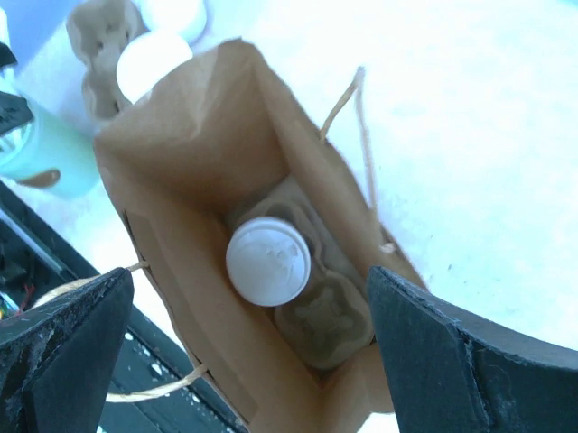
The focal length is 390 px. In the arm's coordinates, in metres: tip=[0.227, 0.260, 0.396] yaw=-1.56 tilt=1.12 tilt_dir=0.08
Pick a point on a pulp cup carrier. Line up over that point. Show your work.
Pulp cup carrier: at (333, 310)
Where the gripper would land: (290, 300)
Gap right in the picture ~ 0.047 m
Gap up in the picture ~ -0.009 m
Picture right, in the arm's axes = (cos(yaw), sin(yaw)) = (cos(-1.56), sin(-1.56)) = (0.011, -1.000)
Picture up, in the arm's axes = (-sin(yaw), cos(yaw)) = (1.000, 0.011)
Move = gap right * picture right + gap up * picture up = 0.047 * (0.011, -1.000) + (-0.009) * (1.000, 0.011) = (-0.008, -0.047) m
Goal = tip + move = (0.227, 0.260) + (-0.008, -0.047) = (0.219, 0.213) m
Distance to move = sqrt((-0.008)**2 + (-0.047)**2) = 0.048 m
Lined up already (within 0.02 m)? 0.048 >= 0.02, so no
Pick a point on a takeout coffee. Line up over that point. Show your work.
Takeout coffee: at (269, 262)
Where the gripper would land: (290, 300)
Gap right in the picture ~ -0.020 m
Gap up in the picture ~ 0.037 m
Picture right, in the arm's axes = (cos(yaw), sin(yaw)) = (cos(-1.56), sin(-1.56)) = (0.011, -1.000)
Picture up, in the arm's axes = (-sin(yaw), cos(yaw)) = (1.000, 0.011)
Move = gap right * picture right + gap up * picture up = -0.020 * (0.011, -1.000) + 0.037 * (1.000, 0.011) = (0.037, 0.020) m
Goal = tip + move = (0.227, 0.260) + (0.037, 0.020) = (0.264, 0.280) m
Distance to move = sqrt(0.037**2 + 0.020**2) = 0.042 m
Lined up already (within 0.02 m)? 0.042 >= 0.02, so no
